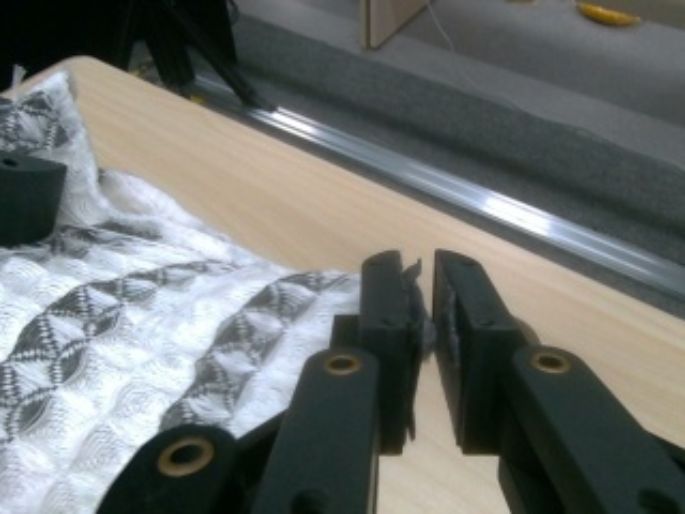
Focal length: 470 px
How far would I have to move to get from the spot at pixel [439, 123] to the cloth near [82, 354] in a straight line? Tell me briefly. distance from the spot at pixel [439, 123] to the cloth near [82, 354] is roughly 137 cm
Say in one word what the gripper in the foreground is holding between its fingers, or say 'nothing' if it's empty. Nothing
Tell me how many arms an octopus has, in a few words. Eight arms
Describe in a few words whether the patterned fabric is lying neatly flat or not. Spread out, somewhat rumpled
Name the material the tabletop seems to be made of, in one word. Wood
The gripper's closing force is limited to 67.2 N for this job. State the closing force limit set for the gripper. The closing force limit is 67.2 N.
